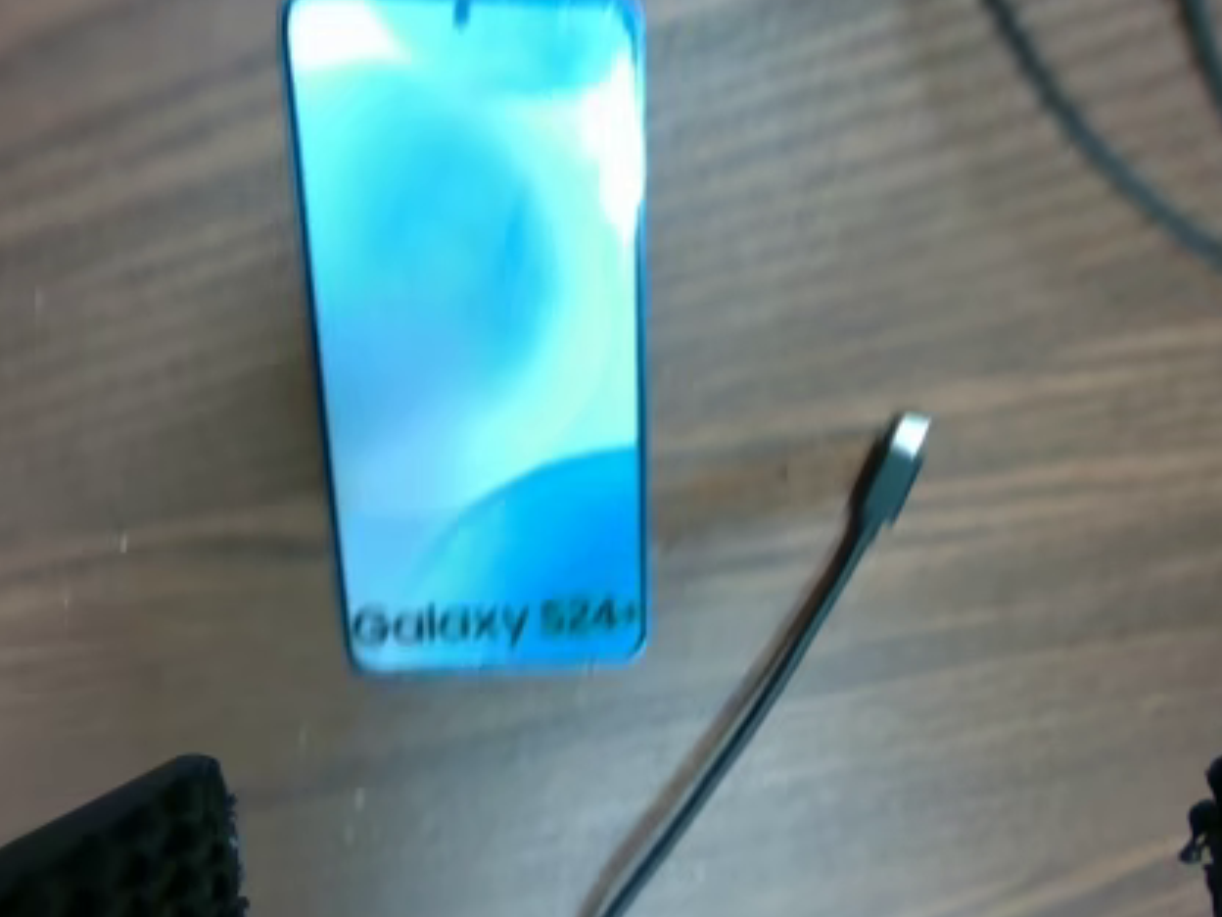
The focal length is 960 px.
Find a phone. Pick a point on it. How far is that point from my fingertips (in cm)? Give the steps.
Where the fingertips would meet: pixel (686, 810), depth ≈ 9.5 cm
Phone: pixel (468, 113), depth ≈ 20.4 cm
Ahead = object depth - fingertip depth = 20.4 - 9.5 = 10.9 cm
Right of the fingertips ≈ -4.8 cm
Down from the fingertips ≈ -11.1 cm
Total distance = sqrt(ahead^2 + right^2 + down^2) = sqrt(10.9^2 + (-4.8)^2 + (-11.1)^2) = 16.3 cm
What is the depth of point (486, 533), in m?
0.231
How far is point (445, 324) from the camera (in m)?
0.216
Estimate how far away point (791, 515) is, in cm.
25.0
